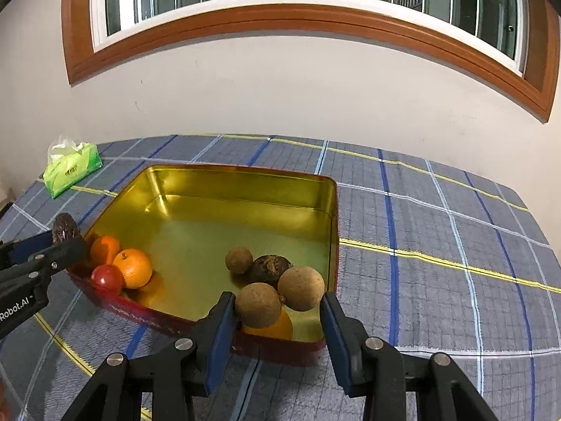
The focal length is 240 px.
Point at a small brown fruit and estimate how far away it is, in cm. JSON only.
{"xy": [239, 258], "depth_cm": 20.3}
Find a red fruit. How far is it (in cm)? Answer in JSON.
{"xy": [108, 278], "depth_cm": 15.8}
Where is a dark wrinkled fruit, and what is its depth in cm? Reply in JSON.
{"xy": [267, 269], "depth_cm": 19.0}
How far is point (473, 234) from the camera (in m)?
0.257
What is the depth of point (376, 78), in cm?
40.8
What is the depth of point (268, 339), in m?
0.128
